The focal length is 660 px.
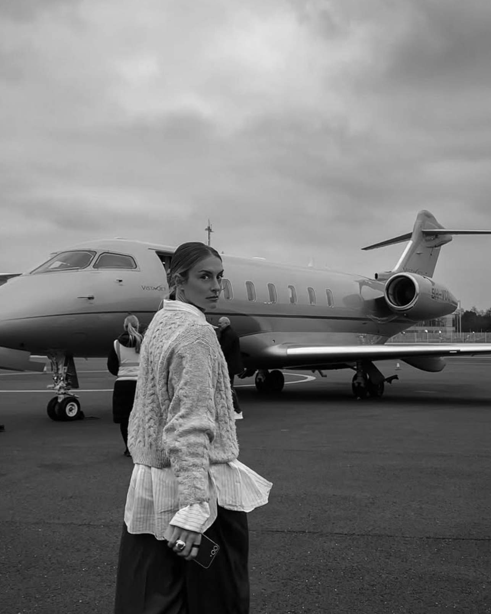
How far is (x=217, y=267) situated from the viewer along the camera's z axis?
2.55 meters

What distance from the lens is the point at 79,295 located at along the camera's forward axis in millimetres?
11449

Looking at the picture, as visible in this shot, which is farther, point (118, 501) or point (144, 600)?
point (118, 501)

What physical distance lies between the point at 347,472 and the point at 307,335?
970cm

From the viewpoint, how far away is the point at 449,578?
12.4 ft

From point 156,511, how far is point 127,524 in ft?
0.45

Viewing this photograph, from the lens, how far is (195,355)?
2.29 metres

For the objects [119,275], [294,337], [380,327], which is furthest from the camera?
[380,327]

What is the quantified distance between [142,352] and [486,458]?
6108 millimetres

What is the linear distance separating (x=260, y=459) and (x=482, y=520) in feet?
10.0

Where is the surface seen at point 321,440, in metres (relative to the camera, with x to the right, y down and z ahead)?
(1.04, 1.82, 8.91)

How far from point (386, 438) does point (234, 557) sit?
6974 millimetres

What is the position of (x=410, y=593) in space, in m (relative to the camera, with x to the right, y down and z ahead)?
(0.91, 1.57, 3.56)

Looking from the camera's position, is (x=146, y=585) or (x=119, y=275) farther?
(x=119, y=275)

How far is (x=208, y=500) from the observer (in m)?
2.26

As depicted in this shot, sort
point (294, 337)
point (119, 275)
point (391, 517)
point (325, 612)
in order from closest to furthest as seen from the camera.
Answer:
point (325, 612) < point (391, 517) < point (119, 275) < point (294, 337)

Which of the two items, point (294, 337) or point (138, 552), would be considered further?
point (294, 337)

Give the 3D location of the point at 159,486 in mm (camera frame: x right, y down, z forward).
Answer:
(-302, 635, 2318)

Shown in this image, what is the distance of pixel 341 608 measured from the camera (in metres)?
3.40

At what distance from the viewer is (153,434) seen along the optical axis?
7.71 ft

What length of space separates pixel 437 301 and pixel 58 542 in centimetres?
1593

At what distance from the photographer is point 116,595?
2.33 meters

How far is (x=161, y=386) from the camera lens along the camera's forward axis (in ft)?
7.68
